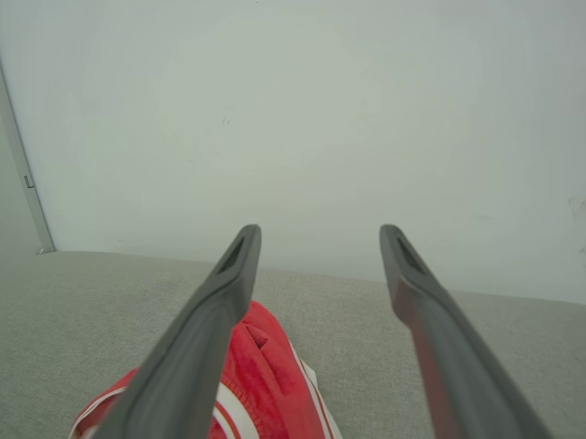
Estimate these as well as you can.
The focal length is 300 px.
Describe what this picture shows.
Two dark gripper fingers reach over a grey surface where a crumpled red fabric item lies, with a plain pale wall behind.

In terms of distance to the camera, which is greater: pixel (8, 361) or pixel (215, 347)?
pixel (8, 361)

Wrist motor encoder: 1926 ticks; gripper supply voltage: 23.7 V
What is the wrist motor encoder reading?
1926 ticks

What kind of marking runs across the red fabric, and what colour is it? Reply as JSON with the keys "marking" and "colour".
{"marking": "stripes", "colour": "white"}

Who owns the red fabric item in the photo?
The photo can't tell me who owns it.

Is the separation between pixel (157, 219) and the camera under 1 m?
Yes.

Depth of the garment @ (256, 378) from the viewer in m? Number only.
0.22

